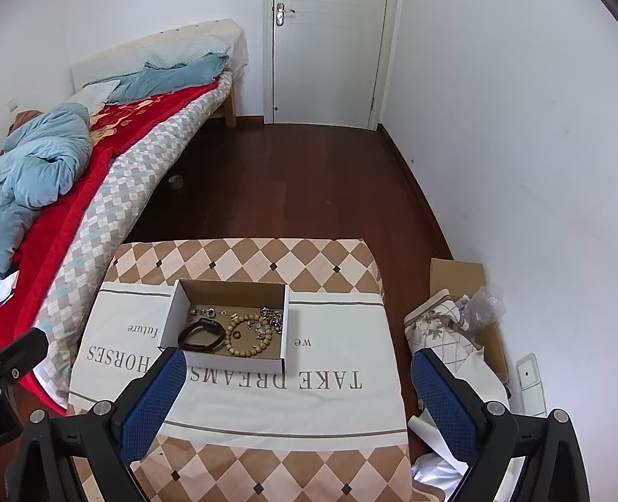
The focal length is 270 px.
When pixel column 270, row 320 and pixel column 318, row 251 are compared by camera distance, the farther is pixel column 318, row 251.
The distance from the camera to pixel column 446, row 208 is 1147 mm.
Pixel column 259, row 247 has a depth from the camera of 544 mm.
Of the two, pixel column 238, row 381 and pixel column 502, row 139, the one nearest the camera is pixel column 238, row 381.
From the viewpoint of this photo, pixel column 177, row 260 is 509 mm away.
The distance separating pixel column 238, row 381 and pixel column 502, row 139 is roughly 1033 mm.
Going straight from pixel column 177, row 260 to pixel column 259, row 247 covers 174 mm.
